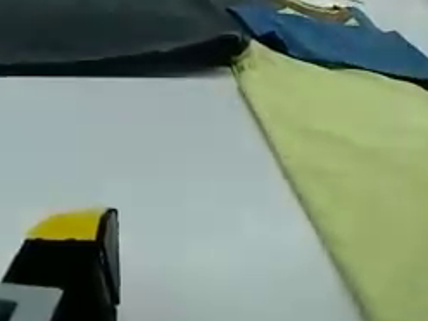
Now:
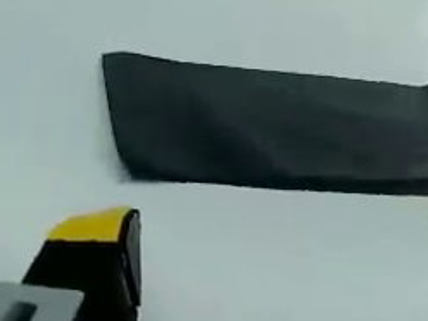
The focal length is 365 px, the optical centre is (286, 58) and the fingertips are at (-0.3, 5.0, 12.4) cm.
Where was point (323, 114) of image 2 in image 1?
[65, 19]
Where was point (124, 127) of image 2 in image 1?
out of view
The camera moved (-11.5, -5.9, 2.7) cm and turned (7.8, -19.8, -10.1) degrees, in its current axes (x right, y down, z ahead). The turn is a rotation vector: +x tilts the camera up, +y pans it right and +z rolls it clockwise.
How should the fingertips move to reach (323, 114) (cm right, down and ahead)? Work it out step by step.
Match in image 1: (65, 19)
Lens distortion: too large to triangulate
Depth by eye ≈ 25.3 cm
Right of the camera = (x − centre x) × depth ÷ focal length = (323 − 286) × 25.3 ÷ 365 = 2.6 cm
Down from the camera = (y − centre y) × depth ÷ focal length = (114 − 58) × 25.3 ÷ 365 = 3.9 cm
Offset = (right, down, depth) − fingertips = (2.6, 3.9, 25.3) − (-0.3, 5.0, 12.4) = (2.9, -1.1, 12.9) cm
Between the fingers? no
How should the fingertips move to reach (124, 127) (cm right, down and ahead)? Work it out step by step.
Match in image 1: out of view, so can't triangulate
Depth by eye ≈ 16.8 cm
Right of the camera ≈ -8.1 cm
Down from the camera ≈ 3.5 cm
Offset = (right, down, depth) − fingertips = (-8.1, 3.5, 16.8) − (-0.3, 5.0, 12.4) = (-7.8, -1.5, 4.4) cm
Between the fingers? no
